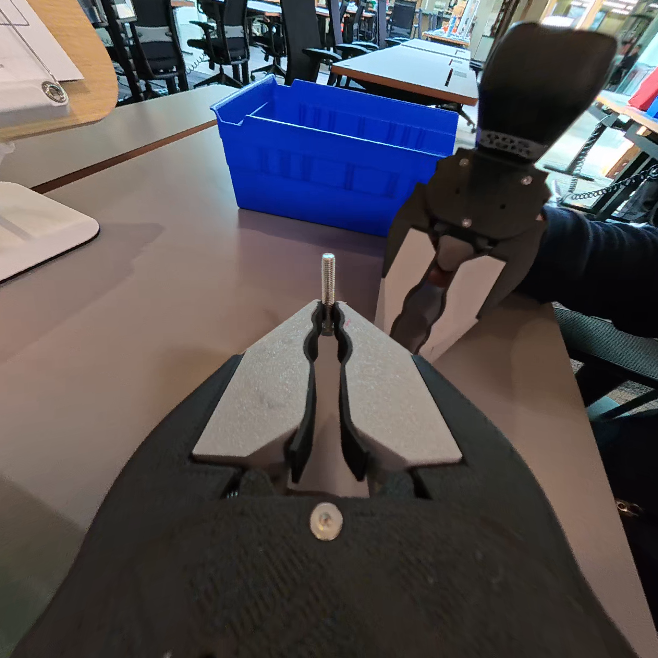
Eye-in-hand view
In this photo, of the spot at pixel column 523, row 34 and the blue bin at pixel column 338, row 163, the one closer to the camera is the spot at pixel column 523, row 34.
Looking at the spot at pixel column 59, row 53 and the spot at pixel column 456, row 492, what sits nearer the lens is the spot at pixel column 456, row 492.
The scene depth at the spot at pixel column 221, row 37 is 107.7 inches.
The estimated depth of the spot at pixel column 634, row 454 from the camera is 10.2 inches.
The photo places the spot at pixel column 30, row 488 at a depth of 5.7 inches.
Looking through the camera, the spot at pixel column 512, row 256 is about 7.1 inches away.
As the crow flies, the blue bin at pixel column 338, row 163 to the spot at pixel column 512, row 256 is 7.7 inches.
